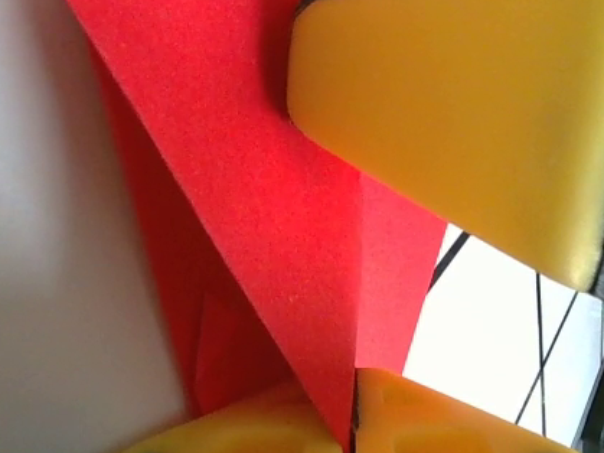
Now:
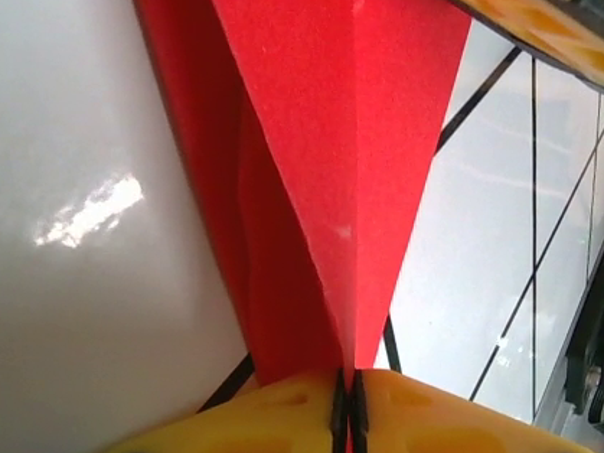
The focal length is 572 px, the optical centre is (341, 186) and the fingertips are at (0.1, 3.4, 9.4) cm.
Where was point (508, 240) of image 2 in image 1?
[515, 332]
